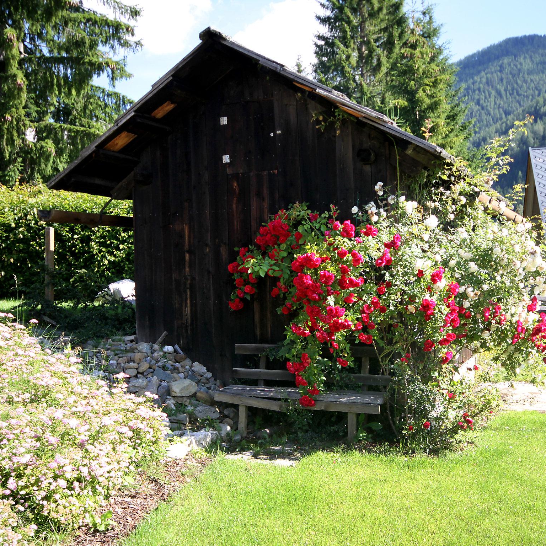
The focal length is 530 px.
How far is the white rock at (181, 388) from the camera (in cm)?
655.1
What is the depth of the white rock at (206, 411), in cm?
627.0
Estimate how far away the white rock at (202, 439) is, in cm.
544.5
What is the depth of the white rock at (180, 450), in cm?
502.3
